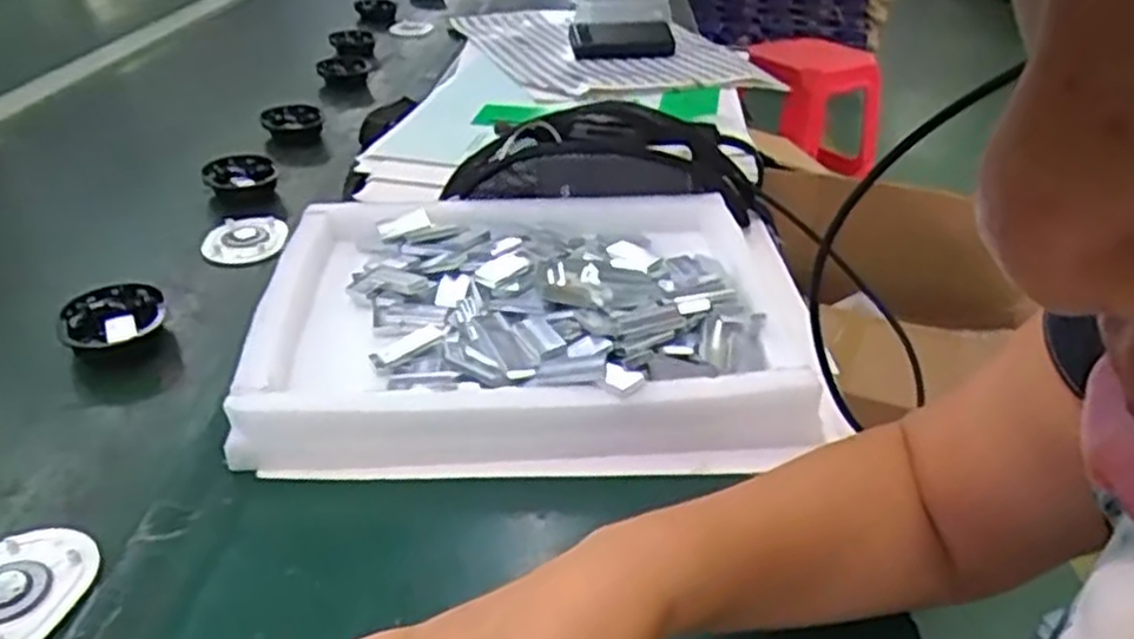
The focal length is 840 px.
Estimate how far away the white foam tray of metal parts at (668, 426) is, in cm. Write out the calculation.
Edges: (224, 442), (854, 430)
Real size: about 46.4 cm
Size in the image = sqrt((854 - 224)^2 + (442 - 430)^2) = 630 px
Depth = focal length * real size / size in the image = 840 * 46.4 / 630 = 61.9 cm
